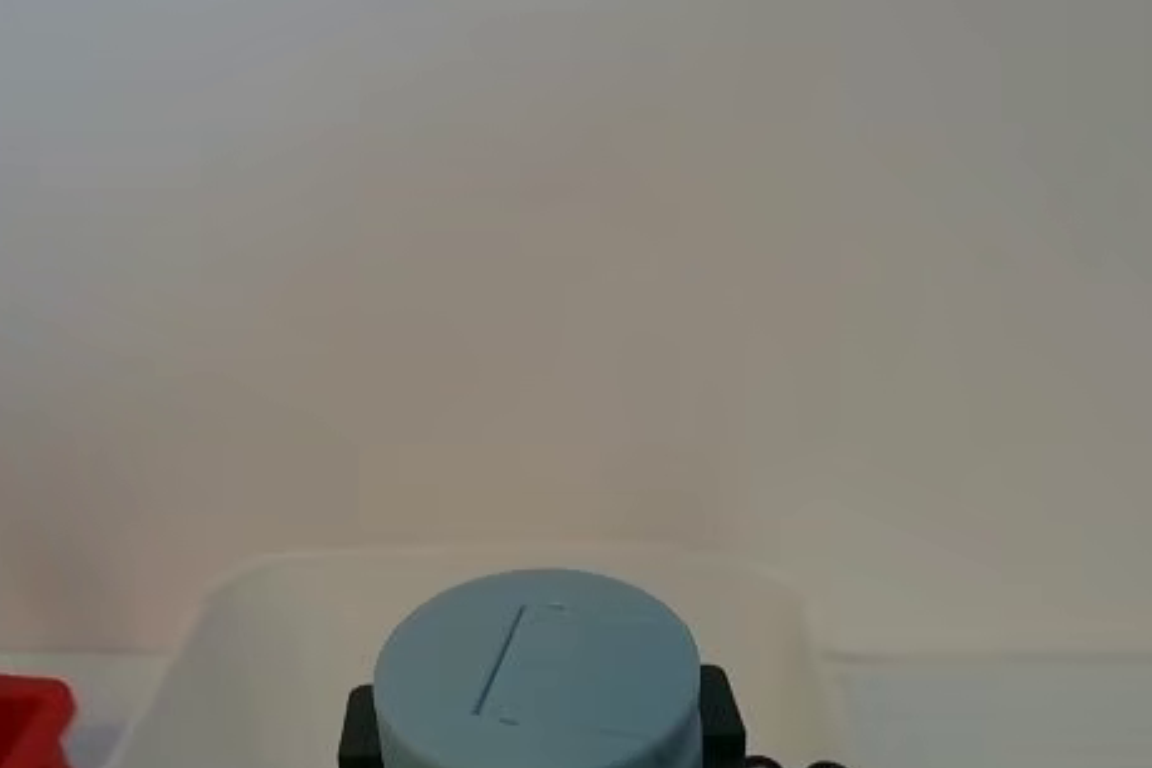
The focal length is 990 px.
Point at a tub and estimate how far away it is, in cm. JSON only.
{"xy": [538, 686], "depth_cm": 13.1}
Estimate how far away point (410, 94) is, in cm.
34.4
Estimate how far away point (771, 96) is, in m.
0.333
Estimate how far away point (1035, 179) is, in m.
0.338
